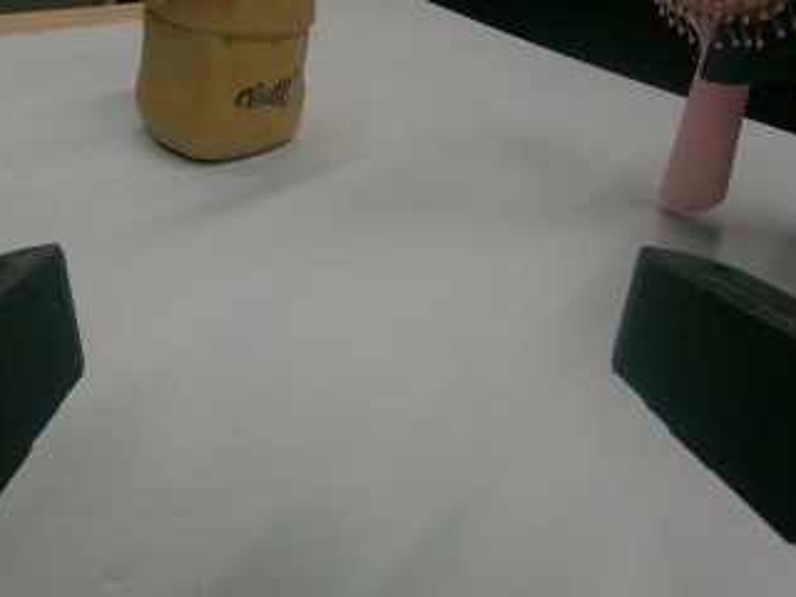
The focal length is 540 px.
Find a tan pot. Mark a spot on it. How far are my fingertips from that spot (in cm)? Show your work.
Where the fingertips would meet: pixel (345, 275), depth ≈ 10.8 cm
Tan pot: pixel (222, 48), depth ≈ 23.0 cm
Ahead = object depth − fingertip depth = 23.0 − 10.8 = 12.2 cm
Right of the fingertips ≈ -4.7 cm
Down from the fingertips ≈ -10.2 cm
Straight-line distance = √(ahead² + right² + down²) = √(12.2² + (-4.7)² + (-10.2)²) = 16.6 cm
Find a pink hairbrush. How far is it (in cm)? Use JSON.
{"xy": [732, 28], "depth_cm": 21.2}
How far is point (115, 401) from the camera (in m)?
0.155
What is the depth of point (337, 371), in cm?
17.7
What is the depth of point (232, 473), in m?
0.145
